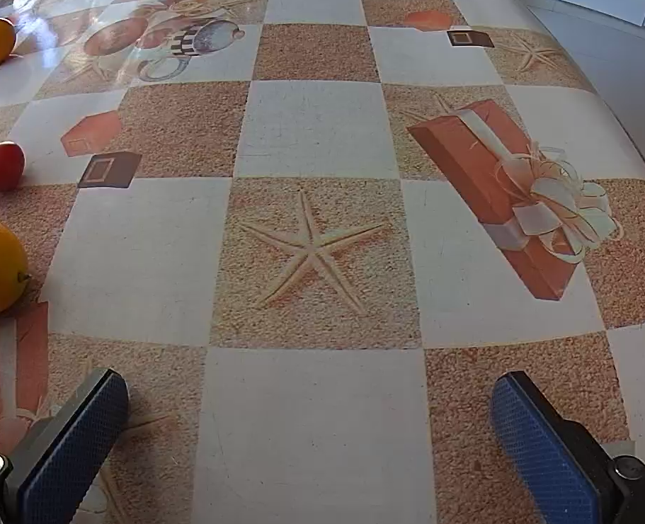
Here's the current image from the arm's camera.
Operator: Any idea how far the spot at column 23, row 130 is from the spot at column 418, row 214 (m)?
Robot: approximately 0.191 meters
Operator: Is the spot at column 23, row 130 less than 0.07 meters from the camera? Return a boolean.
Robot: false
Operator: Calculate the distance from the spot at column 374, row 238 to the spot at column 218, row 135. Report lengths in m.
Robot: approximately 0.078 meters
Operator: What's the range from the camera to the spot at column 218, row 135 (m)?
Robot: approximately 0.169 meters
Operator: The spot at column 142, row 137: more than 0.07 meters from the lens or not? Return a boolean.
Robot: true
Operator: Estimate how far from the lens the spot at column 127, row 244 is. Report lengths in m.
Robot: approximately 0.138 meters
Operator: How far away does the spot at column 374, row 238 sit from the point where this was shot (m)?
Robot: approximately 0.142 meters
